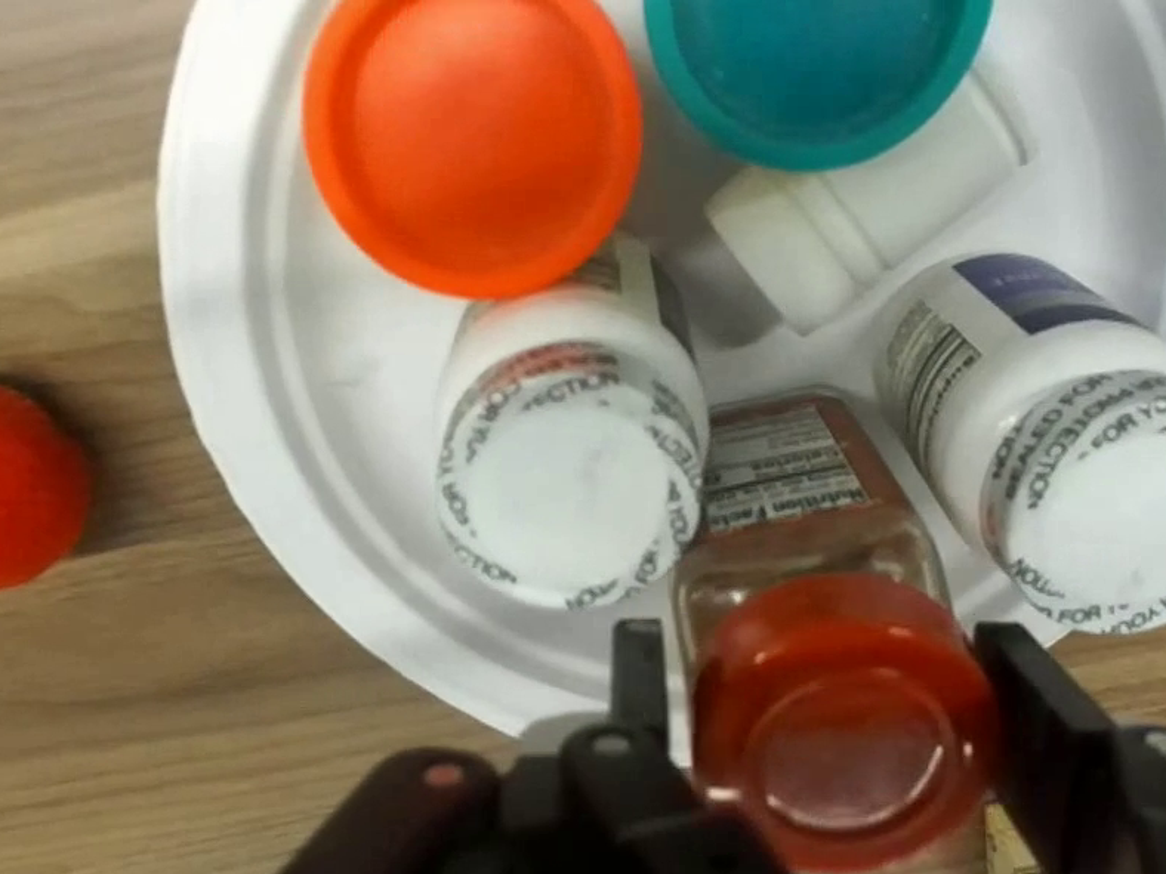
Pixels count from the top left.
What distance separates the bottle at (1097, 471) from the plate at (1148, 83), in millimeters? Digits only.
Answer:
95
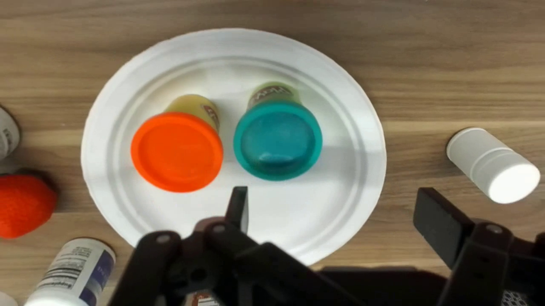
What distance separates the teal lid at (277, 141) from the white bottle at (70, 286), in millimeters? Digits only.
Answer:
200
